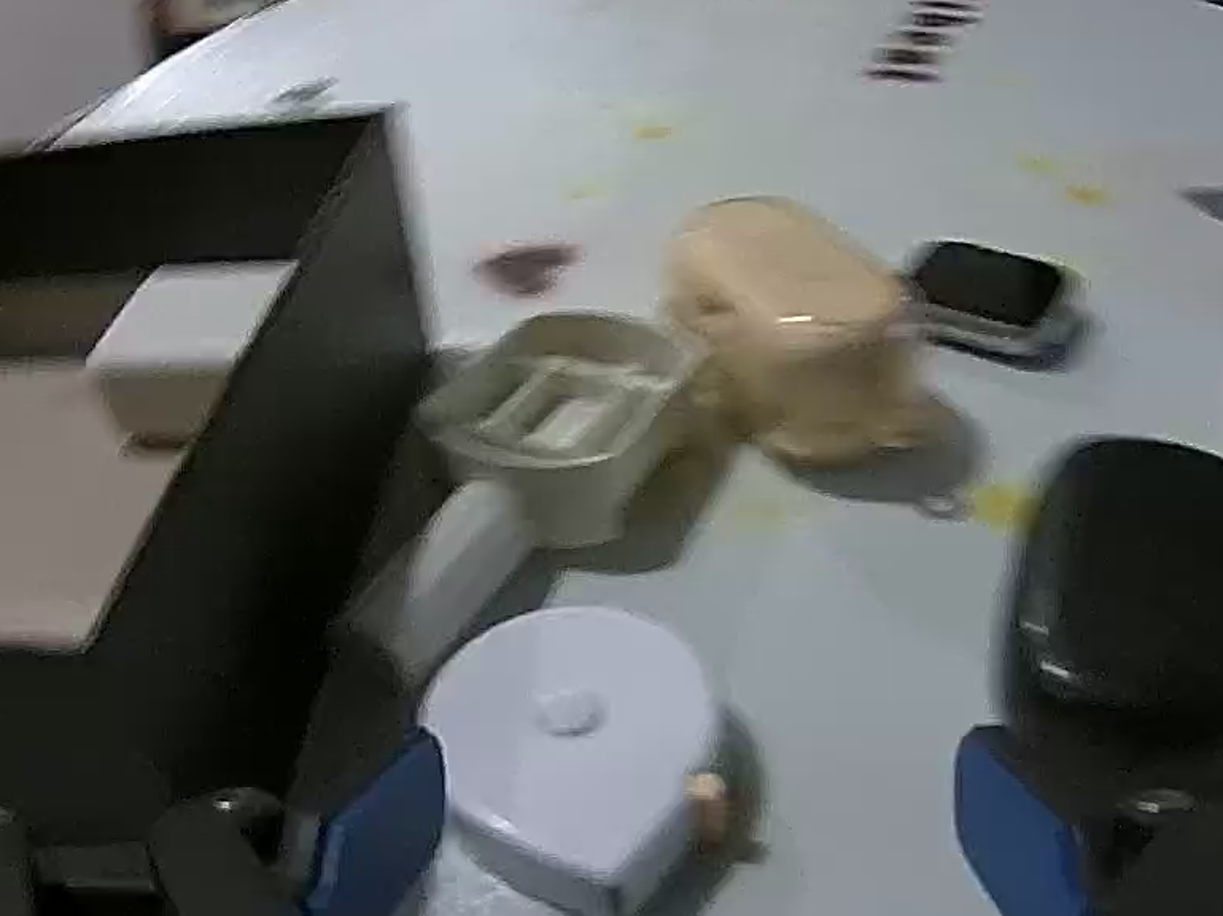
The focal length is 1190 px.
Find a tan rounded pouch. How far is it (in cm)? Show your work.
Location: (803, 326)
Edge pixels: (709, 369), (905, 293)
Apparent span = sqrt((905 - 709)^2 + (369 - 293)^2) = 210 px
True span: about 4.6 cm
Distance from the camera = focal length * true span / apparent span = 1190 * 4.6 / 210 = 26.1 cm
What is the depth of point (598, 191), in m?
0.379
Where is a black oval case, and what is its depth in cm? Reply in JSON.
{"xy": [1137, 590], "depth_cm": 19.5}
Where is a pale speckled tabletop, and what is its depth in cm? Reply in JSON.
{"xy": [1002, 113], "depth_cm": 42.2}
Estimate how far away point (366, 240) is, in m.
0.247
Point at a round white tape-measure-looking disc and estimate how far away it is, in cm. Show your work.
Location: (578, 783)
Edge pixels: (459, 840), (711, 682)
Apparent span = sqrt((711 - 459)^2 + (840 - 682)^2) = 297 px
True span: about 5.0 cm
Distance from the camera = focal length * true span / apparent span = 1190 * 5.0 / 297 = 20.0 cm
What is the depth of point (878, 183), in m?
0.378
